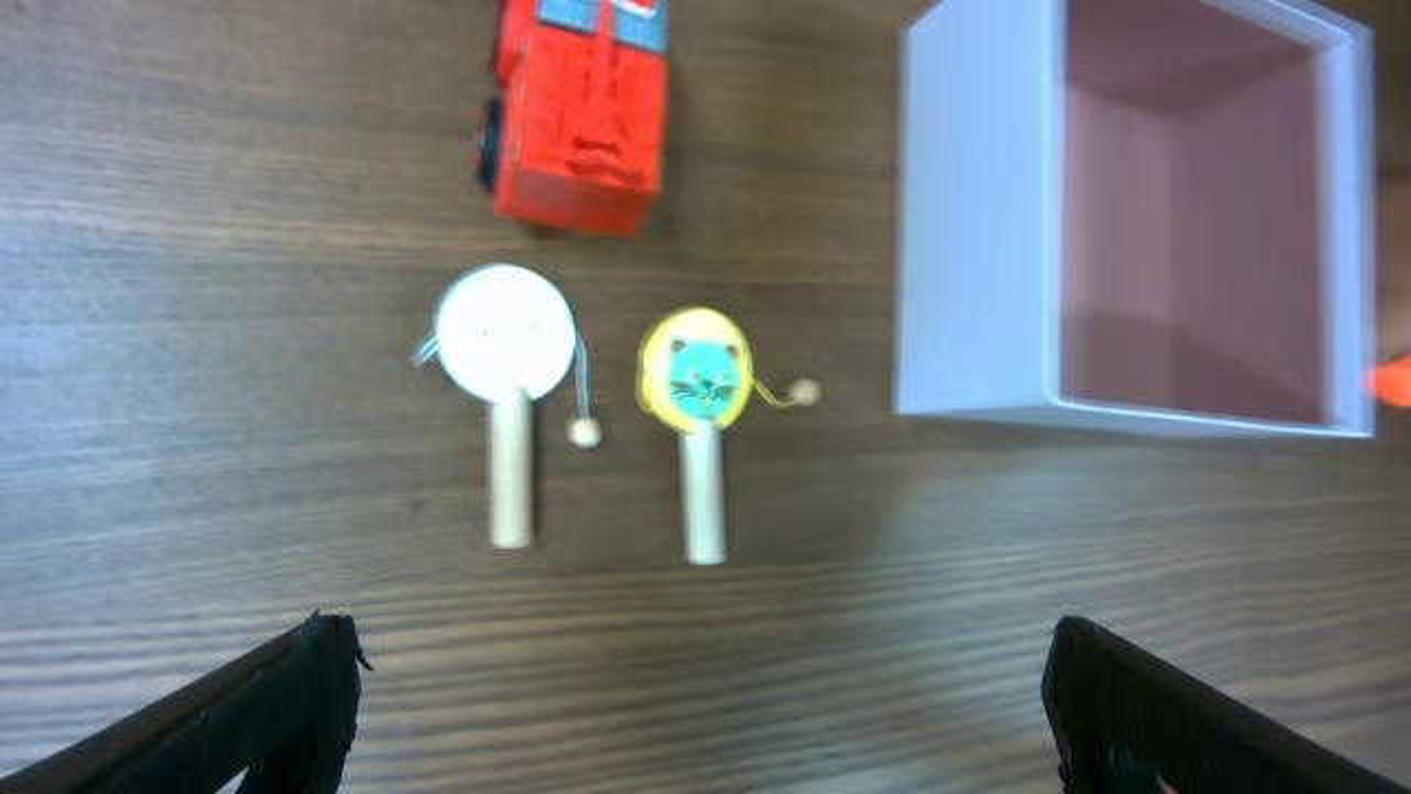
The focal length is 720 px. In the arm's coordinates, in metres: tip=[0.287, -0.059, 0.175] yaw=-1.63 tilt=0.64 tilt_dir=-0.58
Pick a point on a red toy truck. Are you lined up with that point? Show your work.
Red toy truck: at (576, 124)
Where the gripper would land if lowered straight down: (534, 529)
Offset right in the image ≈ 0.002 m
Offset up in the image ≈ 0.129 m
Image right, in the arm's axes = (cos(yaw), sin(yaw)) = (cos(-1.63), sin(-1.63)) = (-0.059, -0.998)
Image up, in the arm's axes = (-sin(yaw), cos(yaw)) = (0.998, -0.059)
Move = offset right × image right + offset up × image up = 0.002 × (-0.059, -0.998) + 0.129 × (0.998, -0.059) = (0.129, -0.010) m
New position = tip + move = (0.287, -0.059) + (0.129, -0.010) = (0.416, -0.069) m
Distance to move = √(0.129² + (-0.010)²) = 0.129 m
Lined up (within 0.02 m)? 0.129 ≥ 0.02, so no
